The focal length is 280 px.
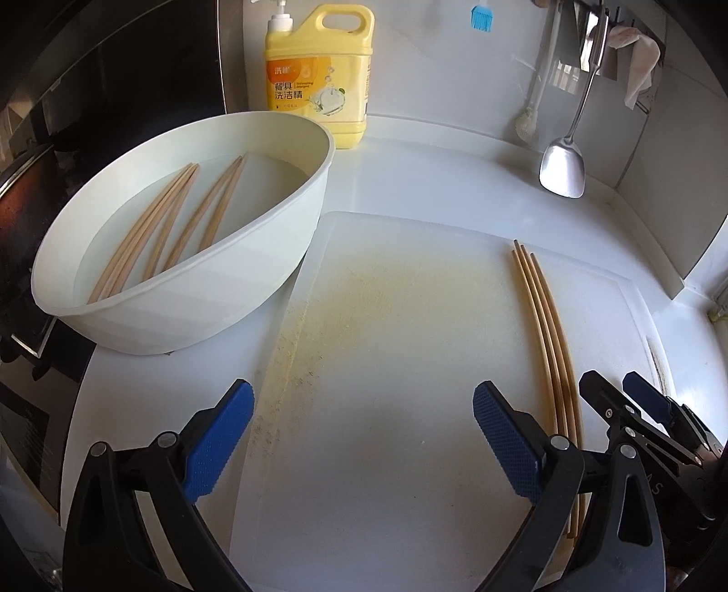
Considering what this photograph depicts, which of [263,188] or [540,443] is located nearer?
[540,443]

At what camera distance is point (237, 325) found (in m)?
0.172

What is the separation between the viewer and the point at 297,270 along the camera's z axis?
20.0 cm

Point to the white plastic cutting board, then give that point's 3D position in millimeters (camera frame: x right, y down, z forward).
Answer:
(400, 364), at (21, 34, 156)

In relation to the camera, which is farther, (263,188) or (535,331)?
(263,188)

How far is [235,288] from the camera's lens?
139 millimetres

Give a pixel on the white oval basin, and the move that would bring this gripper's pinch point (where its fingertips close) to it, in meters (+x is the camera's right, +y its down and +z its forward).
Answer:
[291, 255], offset (-0.045, -0.066, 0.038)

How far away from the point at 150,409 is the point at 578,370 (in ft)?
0.971

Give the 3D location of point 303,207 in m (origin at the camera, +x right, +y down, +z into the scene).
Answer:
(-0.034, -0.055, 0.148)

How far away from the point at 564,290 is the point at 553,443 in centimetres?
19.6

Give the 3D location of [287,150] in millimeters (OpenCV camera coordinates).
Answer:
(-83, -166, 262)

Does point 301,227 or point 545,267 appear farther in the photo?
point 545,267

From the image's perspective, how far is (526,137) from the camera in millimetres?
346

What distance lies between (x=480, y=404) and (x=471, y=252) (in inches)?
5.86

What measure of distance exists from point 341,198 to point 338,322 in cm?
15.1

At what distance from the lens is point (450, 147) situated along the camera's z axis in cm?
39.3

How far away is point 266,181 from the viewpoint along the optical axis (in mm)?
245

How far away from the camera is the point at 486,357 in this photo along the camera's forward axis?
161 mm

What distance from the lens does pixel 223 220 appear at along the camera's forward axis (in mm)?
205
